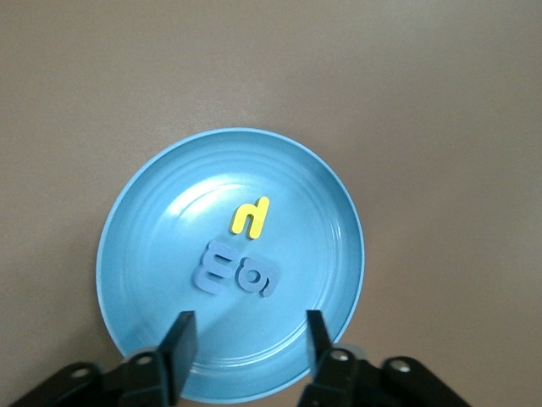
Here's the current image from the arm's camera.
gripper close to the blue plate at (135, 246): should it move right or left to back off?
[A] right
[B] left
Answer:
[A]
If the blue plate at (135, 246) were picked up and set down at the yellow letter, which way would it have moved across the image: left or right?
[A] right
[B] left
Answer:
[A]
